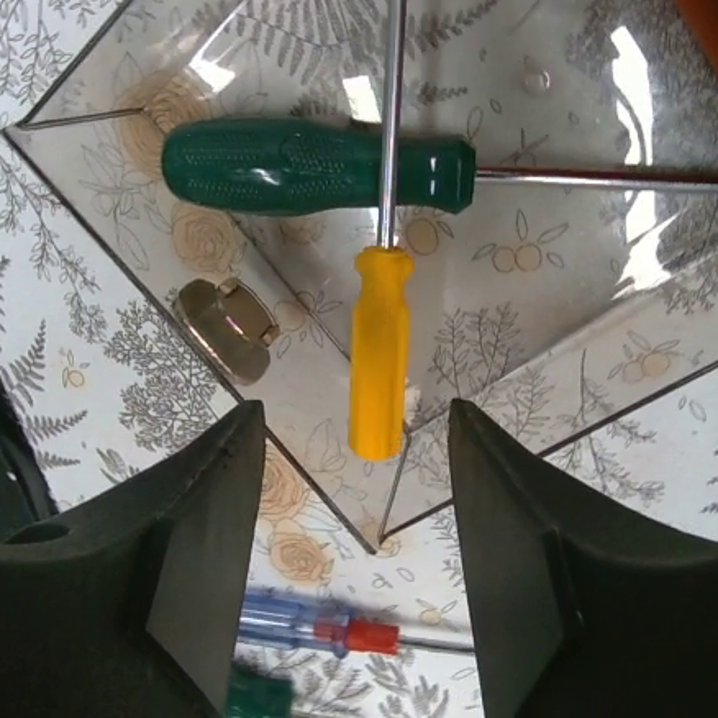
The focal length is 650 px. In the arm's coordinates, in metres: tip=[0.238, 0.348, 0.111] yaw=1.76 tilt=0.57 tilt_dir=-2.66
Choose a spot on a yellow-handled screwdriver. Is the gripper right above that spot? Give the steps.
Yellow-handled screwdriver: at (379, 349)
Going straight down, the gripper lands at: (388, 341)
Error right in the image ≈ -0.003 m
Error up in the image ≈ -0.003 m
Image right, in the arm's axes = (cos(yaw), sin(yaw)) = (cos(1.76), sin(1.76)) = (-0.188, 0.982)
Image up, in the arm's axes = (-sin(yaw), cos(yaw)) = (-0.982, -0.188)
Move = error right · image right + error up · image up = -0.003 · (-0.188, 0.982) + (-0.003) · (-0.982, -0.188) = (0.004, -0.002) m
Target = tip + move = (0.238, 0.348) + (0.004, -0.002) = (0.242, 0.346) m
Distance to move = √(0.004² + (-0.002)²) = 0.004 m
Lined up (within 0.02 m)? 0.004 < 0.02, so yes
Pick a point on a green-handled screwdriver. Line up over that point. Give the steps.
Green-handled screwdriver: at (313, 166)
Going straight down, the gripper lands at: (388, 341)
Error right in the image ≈ -0.025 m
Error up in the image ≈ 0.051 m
Image right, in the arm's axes = (cos(yaw), sin(yaw)) = (cos(1.76), sin(1.76)) = (-0.188, 0.982)
Image up, in the arm's axes = (-sin(yaw), cos(yaw)) = (-0.982, -0.188)
Move = error right · image right + error up · image up = -0.025 · (-0.188, 0.982) + 0.051 · (-0.982, -0.188) = (-0.045, -0.034) m
Target = tip + move = (0.238, 0.348) + (-0.045, -0.034) = (0.193, 0.314) m
Distance to move = √((-0.045)² + (-0.034)²) = 0.056 m
Already lined up (within 0.02 m)? 0.056 ≥ 0.02, so no
